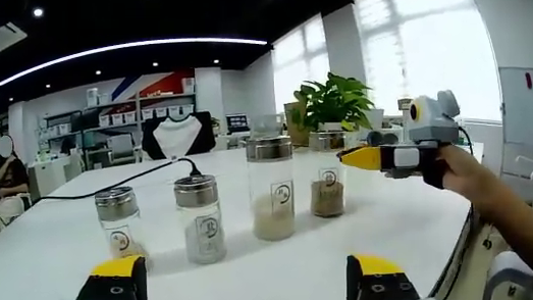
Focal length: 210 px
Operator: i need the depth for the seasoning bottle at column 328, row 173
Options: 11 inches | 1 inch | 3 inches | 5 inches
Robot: 11 inches
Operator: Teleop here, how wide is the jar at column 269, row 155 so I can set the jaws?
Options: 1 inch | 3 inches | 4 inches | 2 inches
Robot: 2 inches
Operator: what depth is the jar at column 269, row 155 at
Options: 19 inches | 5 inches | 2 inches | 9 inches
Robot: 9 inches
